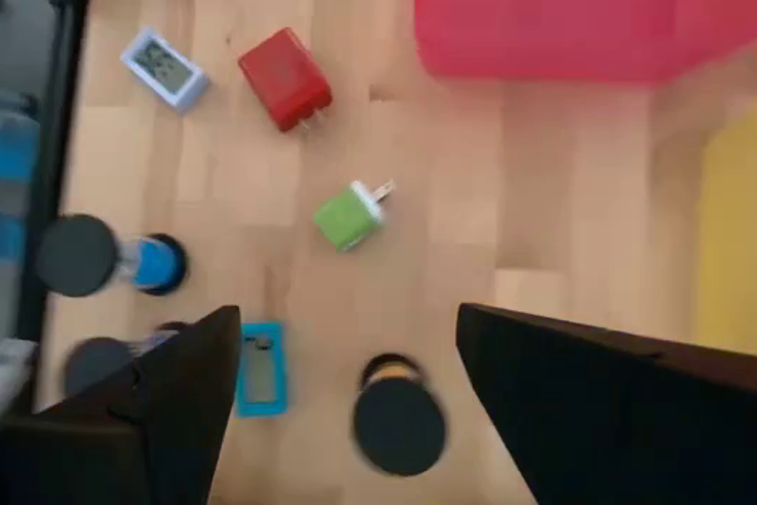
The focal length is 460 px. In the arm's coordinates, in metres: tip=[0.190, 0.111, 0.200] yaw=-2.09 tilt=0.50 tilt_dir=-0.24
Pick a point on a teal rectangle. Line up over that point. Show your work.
Teal rectangle: at (259, 370)
Where the gripper would land: (375, 311)
Offset right in the image: about -0.079 m
Offset up in the image: about -0.039 m
Image right, in the arm's axes = (cos(yaw), sin(yaw)) = (cos(-2.09), sin(-2.09)) = (-0.496, -0.868)
Image up, in the arm's axes = (-sin(yaw), cos(yaw)) = (0.868, -0.496)
Move = offset right * image right + offset up * image up = -0.079 * (-0.496, -0.868) + (-0.039) * (0.868, -0.496) = (0.005, 0.088) m
Target = tip + move = (0.190, 0.111) + (0.005, 0.088) = (0.195, 0.199) m
Length of the move = sqrt(0.005^2 + 0.088^2) = 0.088 m
Already lined up (within 0.02 m)? 0.088 >= 0.02, so no
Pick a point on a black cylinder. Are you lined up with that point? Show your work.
Black cylinder: at (399, 418)
Where the gripper would land: (375, 311)
Offset right in the image: about 0.012 m
Offset up in the image: about -0.047 m
Image right, in the arm's axes = (cos(yaw), sin(yaw)) = (cos(-2.09), sin(-2.09)) = (-0.496, -0.868)
Image up, in the arm's axes = (-sin(yaw), cos(yaw)) = (0.868, -0.496)
Move = offset right * image right + offset up * image up = 0.012 * (-0.496, -0.868) + (-0.047) * (0.868, -0.496) = (-0.047, 0.013) m
Target = tip + move = (0.190, 0.111) + (-0.047, 0.013) = (0.143, 0.124) m
Length of the move = sqrt((-0.047)^2 + 0.013^2) = 0.049 m
Lined up (within 0.02 m)? 0.049 >= 0.02, so no
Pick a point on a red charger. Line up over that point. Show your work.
Red charger: at (286, 78)
Where the gripper would land: (375, 311)
Offset right in the image: about -0.057 m
Offset up in the image: about 0.158 m
Image right, in the arm's axes = (cos(yaw), sin(yaw)) = (cos(-2.09), sin(-2.09)) = (-0.496, -0.868)
Image up, in the arm's axes = (-sin(yaw), cos(yaw)) = (0.868, -0.496)
Move = offset right * image right + offset up * image up = -0.057 * (-0.496, -0.868) + 0.158 * (0.868, -0.496) = (0.165, -0.029) m
Target = tip + move = (0.190, 0.111) + (0.165, -0.029) = (0.355, 0.082) m
Length of the move = sqrt(0.165^2 + (-0.029)^2) = 0.168 m
Already lined up (within 0.02 m)? 0.168 >= 0.02, so no
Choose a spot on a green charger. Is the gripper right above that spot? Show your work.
Green charger: at (347, 218)
Where the gripper would land: (375, 311)
Offset right in the image: about -0.016 m
Offset up in the image: about 0.060 m
Image right, in the arm's axes = (cos(yaw), sin(yaw)) = (cos(-2.09), sin(-2.09)) = (-0.496, -0.868)
Image up, in the arm's axes = (-sin(yaw), cos(yaw)) = (0.868, -0.496)
Move = offset right * image right + offset up * image up = -0.016 * (-0.496, -0.868) + 0.060 * (0.868, -0.496) = (0.060, -0.016) m
Target = tip + move = (0.190, 0.111) + (0.060, -0.016) = (0.250, 0.095) m
Length of the move = sqrt(0.060^2 + (-0.016)^2) = 0.062 m
Lined up (within 0.02 m)? 0.062 >= 0.02, so no
